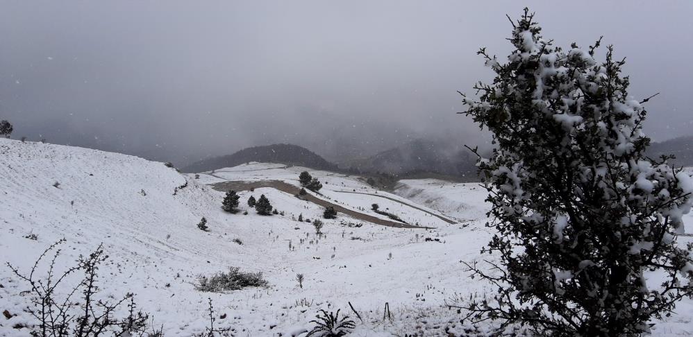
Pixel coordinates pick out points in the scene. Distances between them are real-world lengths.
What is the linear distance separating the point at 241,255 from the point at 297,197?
25388 mm

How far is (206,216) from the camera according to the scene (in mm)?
27047

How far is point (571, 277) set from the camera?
132 inches

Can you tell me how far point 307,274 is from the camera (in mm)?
16188

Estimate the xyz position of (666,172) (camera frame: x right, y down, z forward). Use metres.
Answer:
(3.46, 0.04, 3.43)

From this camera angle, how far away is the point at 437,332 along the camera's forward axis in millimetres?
6109

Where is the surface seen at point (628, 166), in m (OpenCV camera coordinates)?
(3.14, -0.02, 3.54)

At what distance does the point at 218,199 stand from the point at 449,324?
107 feet

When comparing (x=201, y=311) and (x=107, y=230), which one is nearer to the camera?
(x=201, y=311)

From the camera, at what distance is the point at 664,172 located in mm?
3428

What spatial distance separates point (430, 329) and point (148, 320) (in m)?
7.38

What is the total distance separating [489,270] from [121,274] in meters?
13.6

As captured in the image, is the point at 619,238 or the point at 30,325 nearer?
the point at 619,238

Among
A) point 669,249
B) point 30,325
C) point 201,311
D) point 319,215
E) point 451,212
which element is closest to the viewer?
point 669,249

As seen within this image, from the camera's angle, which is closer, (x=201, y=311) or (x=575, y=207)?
(x=575, y=207)

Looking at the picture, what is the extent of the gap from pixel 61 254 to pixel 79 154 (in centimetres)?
1870

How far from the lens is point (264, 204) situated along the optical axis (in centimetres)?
3297

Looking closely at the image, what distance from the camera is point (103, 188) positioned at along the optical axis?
2139 centimetres

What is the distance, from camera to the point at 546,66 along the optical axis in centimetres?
379

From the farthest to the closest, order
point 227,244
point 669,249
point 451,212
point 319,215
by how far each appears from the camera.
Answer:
1. point 451,212
2. point 319,215
3. point 227,244
4. point 669,249

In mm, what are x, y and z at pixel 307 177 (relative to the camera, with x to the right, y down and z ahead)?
(-6773, 1618, 54812)

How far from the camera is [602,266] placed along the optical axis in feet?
11.5

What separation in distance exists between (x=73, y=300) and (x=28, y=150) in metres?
19.5
